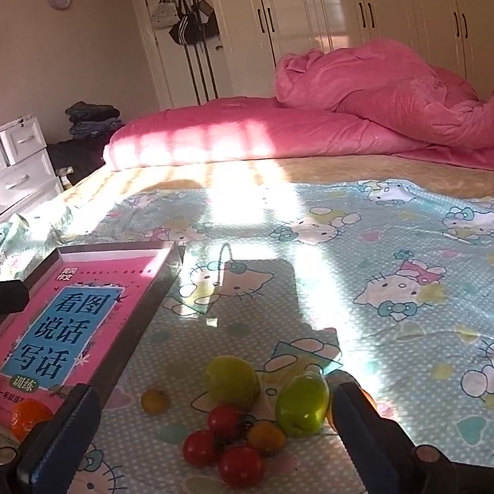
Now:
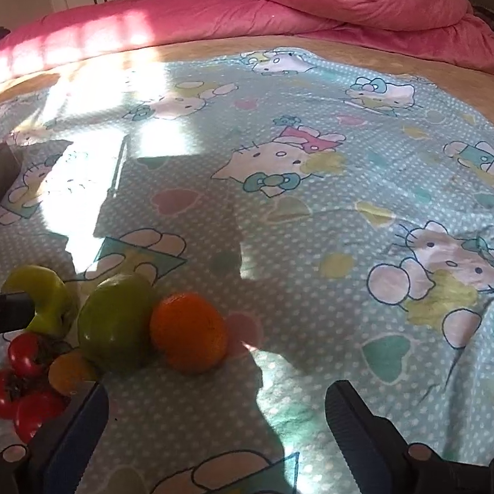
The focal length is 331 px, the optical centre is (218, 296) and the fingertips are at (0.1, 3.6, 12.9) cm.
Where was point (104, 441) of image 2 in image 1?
[285, 482]
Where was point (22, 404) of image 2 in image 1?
[230, 455]
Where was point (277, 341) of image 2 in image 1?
[406, 420]
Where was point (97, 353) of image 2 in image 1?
[289, 424]
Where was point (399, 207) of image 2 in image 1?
[482, 327]
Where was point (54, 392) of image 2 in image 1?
[253, 450]
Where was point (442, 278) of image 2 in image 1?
out of view
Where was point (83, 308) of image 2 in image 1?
[275, 393]
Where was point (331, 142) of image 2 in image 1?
[436, 275]
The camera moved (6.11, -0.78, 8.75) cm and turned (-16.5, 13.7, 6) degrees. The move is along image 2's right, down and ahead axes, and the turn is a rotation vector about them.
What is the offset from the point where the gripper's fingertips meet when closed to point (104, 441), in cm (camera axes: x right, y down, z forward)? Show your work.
In image 1: (285, 482)
Lens distortion: too large to triangulate
Depth ≈ 14.0 cm
Right of the camera ≈ -5.5 cm
Down from the camera ≈ 6.9 cm
Offset = (right, down, depth) − fingertips = (-5.5, 6.9, 14.0) − (0.1, 3.6, 12.9) = (-5.6, 3.3, 1.1) cm
If I closed now, would that point be between the fingertips? no
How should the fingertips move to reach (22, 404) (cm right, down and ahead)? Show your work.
In image 1: (230, 455)
Lens distortion: too large to triangulate
Depth ≈ 13.5 cm
Right of the camera ≈ -9.6 cm
Down from the camera ≈ 5.3 cm
Offset = (right, down, depth) − fingertips = (-9.6, 5.3, 13.5) − (0.1, 3.6, 12.9) = (-9.7, 1.7, 0.6) cm
If I closed now, would that point be between the fingertips? no
